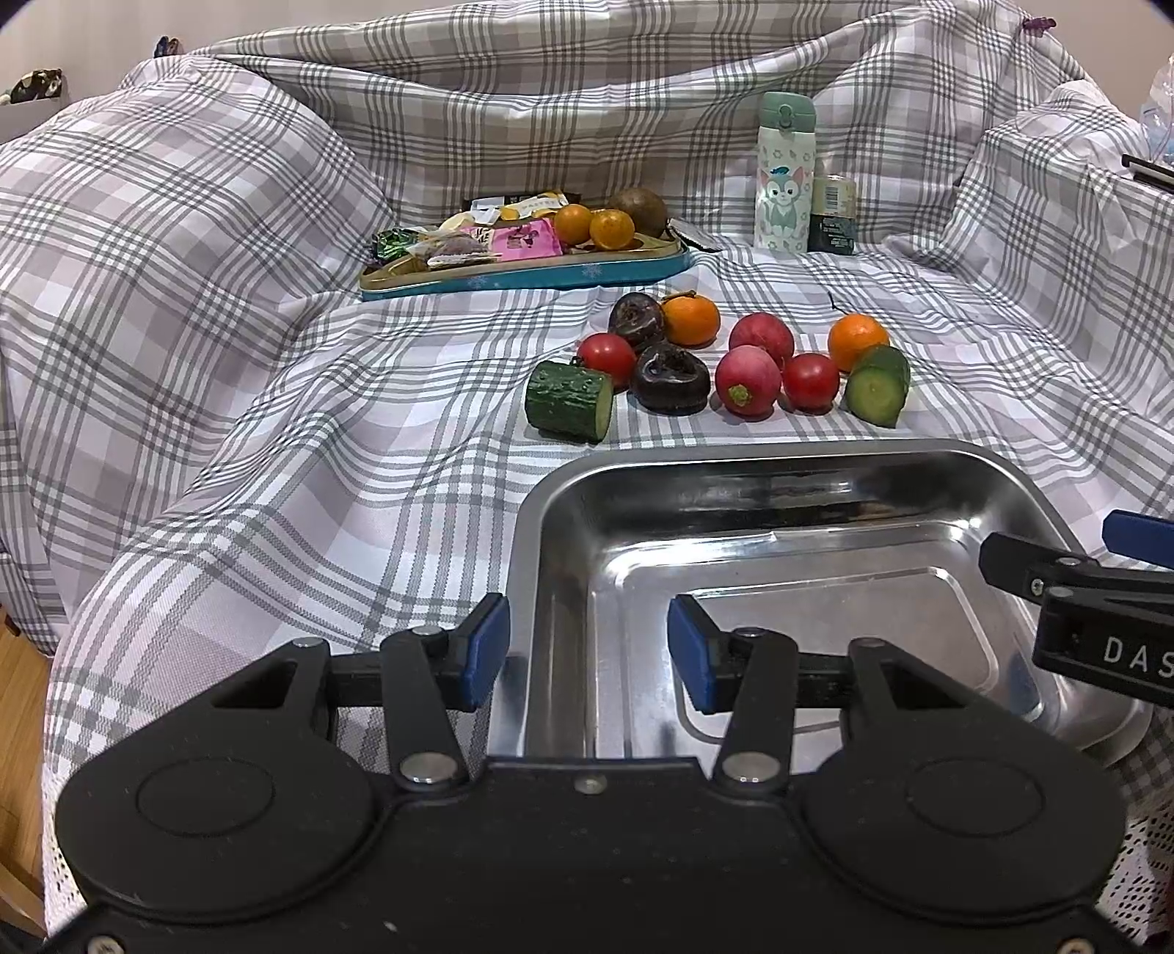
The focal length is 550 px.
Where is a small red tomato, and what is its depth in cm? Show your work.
Pixel: (605, 352)
Edge pixels: (585, 338), (632, 372)
Span in the image = sqrt((632 - 585)^2 + (372 - 338)^2) = 58 px
Physical span: about 3.3 cm
Depth = focal length * physical span / span in the image = 550 * 3.3 / 58 = 31.3 cm
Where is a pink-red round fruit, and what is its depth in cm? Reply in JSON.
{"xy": [748, 379], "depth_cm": 27.4}
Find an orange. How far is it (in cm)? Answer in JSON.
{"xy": [690, 316], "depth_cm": 34.2}
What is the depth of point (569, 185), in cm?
58.4
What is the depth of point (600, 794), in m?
0.056
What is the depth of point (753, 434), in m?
0.275
